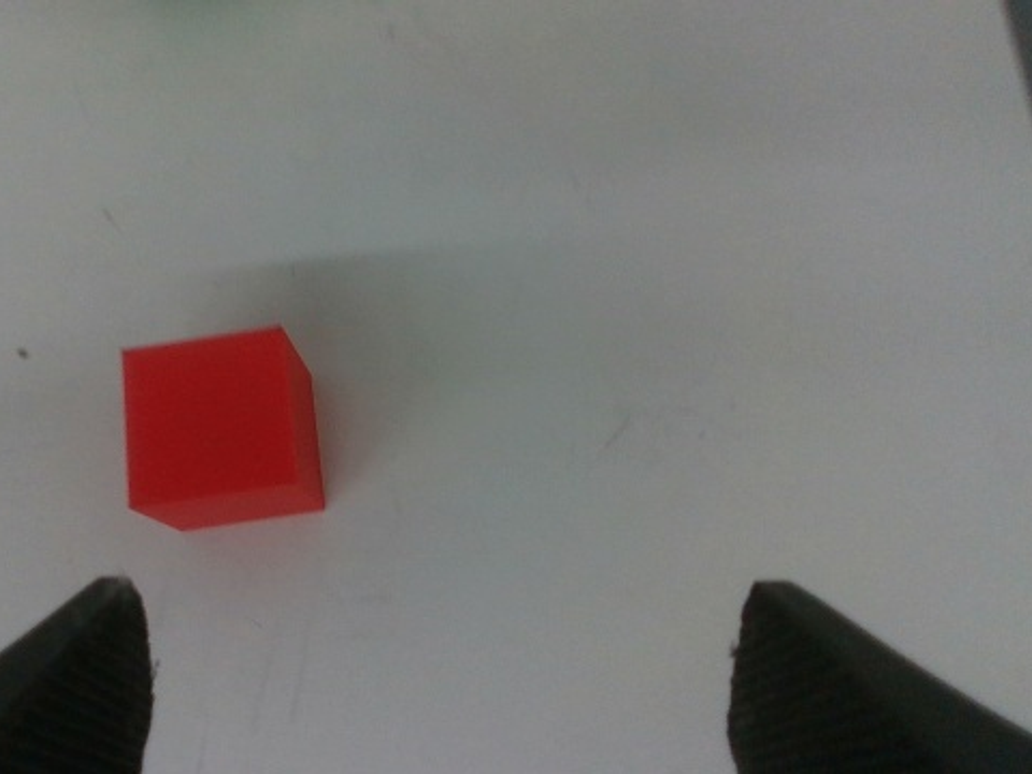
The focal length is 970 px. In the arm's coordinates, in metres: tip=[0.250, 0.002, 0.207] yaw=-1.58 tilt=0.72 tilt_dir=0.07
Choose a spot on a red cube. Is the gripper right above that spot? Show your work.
Red cube: at (224, 465)
Spot straight below the gripper: (455, 721)
Error right in the picture ≈ -0.063 m
Error up in the picture ≈ 0.065 m
Picture right, in the arm's axes = (cos(yaw), sin(yaw)) = (cos(-1.58), sin(-1.58)) = (-0.009, -1.000)
Picture up, in the arm's axes = (-sin(yaw), cos(yaw)) = (1.000, -0.009)
Move = error right * picture right + error up * picture up = -0.063 * (-0.009, -1.000) + 0.065 * (1.000, -0.009) = (0.066, 0.062) m
Goal = tip + move = (0.250, 0.002) + (0.066, 0.062) = (0.316, 0.064) m
Length of the move = sqrt(0.066^2 + 0.062^2) = 0.091 m
Lined up (within 0.02 m)? 0.091 >= 0.02, so no
